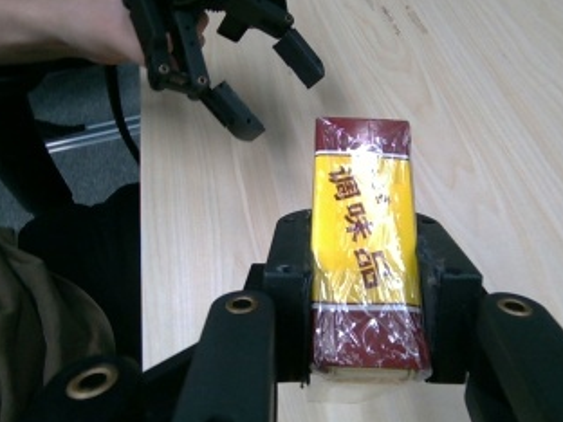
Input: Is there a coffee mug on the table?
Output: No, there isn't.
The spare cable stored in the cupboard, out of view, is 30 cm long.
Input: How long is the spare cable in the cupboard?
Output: 30 cm
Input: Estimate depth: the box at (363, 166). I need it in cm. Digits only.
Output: 9.5
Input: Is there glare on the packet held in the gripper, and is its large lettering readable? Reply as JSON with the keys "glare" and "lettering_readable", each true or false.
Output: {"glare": true, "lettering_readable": true}
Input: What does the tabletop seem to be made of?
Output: It seems to be made of pale wood or a wood-look laminate.
